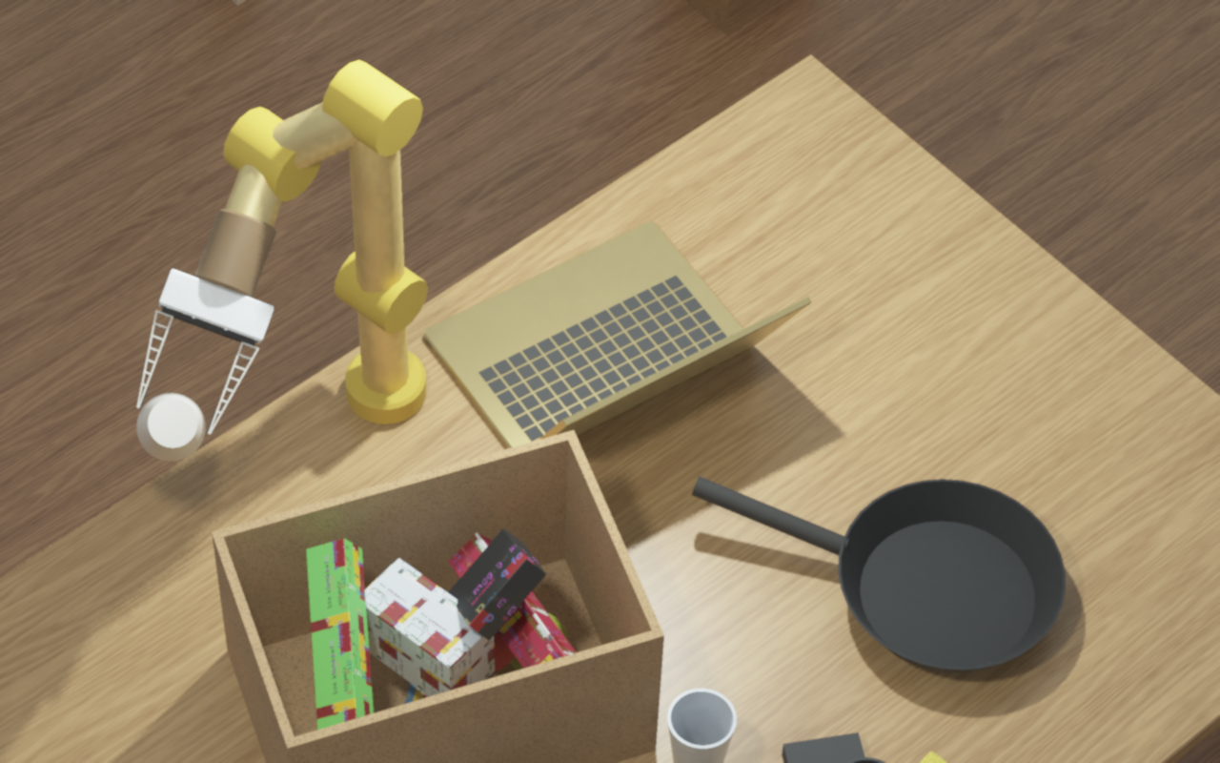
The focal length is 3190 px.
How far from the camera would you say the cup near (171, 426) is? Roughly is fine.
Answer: 3.1 m
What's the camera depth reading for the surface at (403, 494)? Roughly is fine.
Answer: 3.2 m
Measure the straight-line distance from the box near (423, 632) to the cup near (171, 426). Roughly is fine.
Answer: 0.3 m
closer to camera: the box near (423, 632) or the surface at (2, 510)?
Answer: The box near (423, 632)
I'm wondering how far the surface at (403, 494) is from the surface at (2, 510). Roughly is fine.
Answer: 1.3 m
